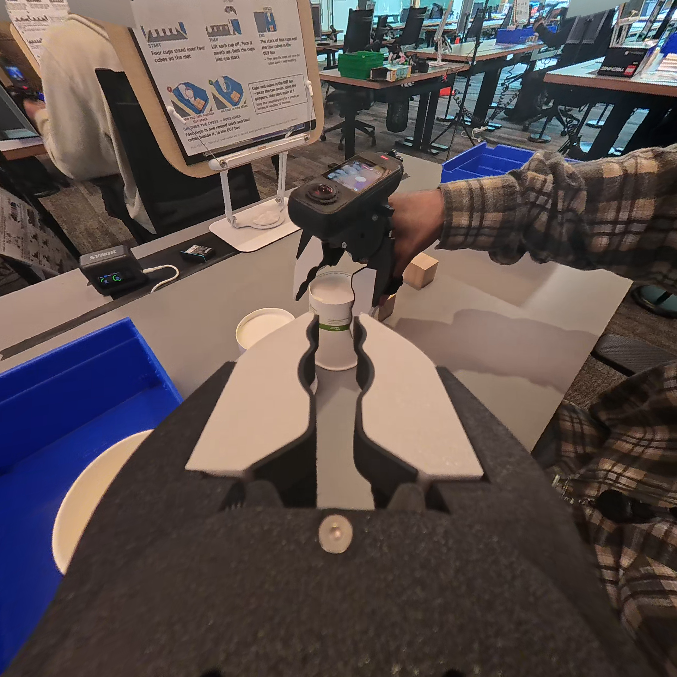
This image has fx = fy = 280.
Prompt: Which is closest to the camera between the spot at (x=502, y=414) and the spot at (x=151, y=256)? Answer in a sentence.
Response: The spot at (x=502, y=414) is closer to the camera.

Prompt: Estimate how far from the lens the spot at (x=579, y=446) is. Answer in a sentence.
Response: The depth is 44.2 cm.

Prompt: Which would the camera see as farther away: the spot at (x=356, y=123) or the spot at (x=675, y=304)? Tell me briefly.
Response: The spot at (x=356, y=123), I'd say.

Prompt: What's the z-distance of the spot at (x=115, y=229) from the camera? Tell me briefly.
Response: Somewhere near 207.8 cm.

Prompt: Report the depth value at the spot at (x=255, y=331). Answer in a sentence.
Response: The depth is 29.2 cm.

